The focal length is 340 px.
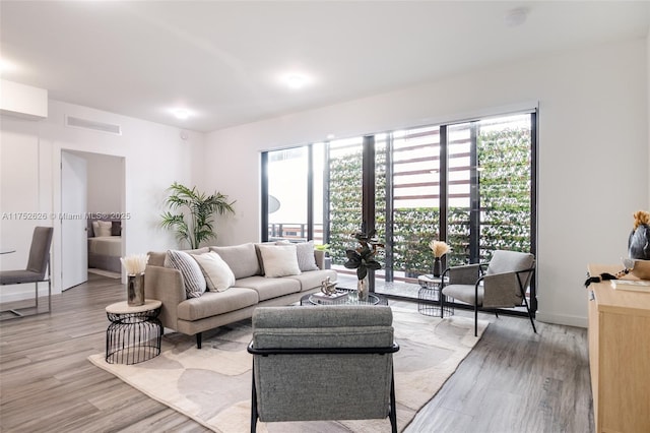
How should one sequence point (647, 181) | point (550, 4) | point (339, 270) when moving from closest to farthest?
point (550, 4), point (647, 181), point (339, 270)

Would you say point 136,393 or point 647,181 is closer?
point 136,393

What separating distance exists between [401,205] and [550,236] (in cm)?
181

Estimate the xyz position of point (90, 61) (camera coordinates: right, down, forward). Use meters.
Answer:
(-2.59, -1.71, 3.72)

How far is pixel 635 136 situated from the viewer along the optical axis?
10.6 feet

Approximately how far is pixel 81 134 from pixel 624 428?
682 centimetres

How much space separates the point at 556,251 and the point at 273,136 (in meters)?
4.52

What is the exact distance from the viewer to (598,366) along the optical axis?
1.58 m

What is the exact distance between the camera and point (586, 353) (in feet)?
9.28

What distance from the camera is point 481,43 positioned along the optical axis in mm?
3316

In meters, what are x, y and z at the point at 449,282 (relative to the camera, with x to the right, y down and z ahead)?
(1.41, 0.74, 3.82)

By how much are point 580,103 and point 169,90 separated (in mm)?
4932

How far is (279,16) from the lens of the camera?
2852mm

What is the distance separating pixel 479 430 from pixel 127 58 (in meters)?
4.53

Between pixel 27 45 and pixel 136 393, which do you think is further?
pixel 27 45

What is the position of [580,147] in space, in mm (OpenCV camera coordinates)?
(2649, -711, 3488)

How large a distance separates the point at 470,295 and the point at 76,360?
3.57 meters

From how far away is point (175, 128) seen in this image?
21.6 feet

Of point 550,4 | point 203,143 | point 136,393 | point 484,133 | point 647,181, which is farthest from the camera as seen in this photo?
point 203,143

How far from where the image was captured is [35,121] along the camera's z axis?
4.79m

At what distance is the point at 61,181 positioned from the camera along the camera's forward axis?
17.0 feet

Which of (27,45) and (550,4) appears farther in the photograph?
(27,45)

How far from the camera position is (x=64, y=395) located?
7.24 ft
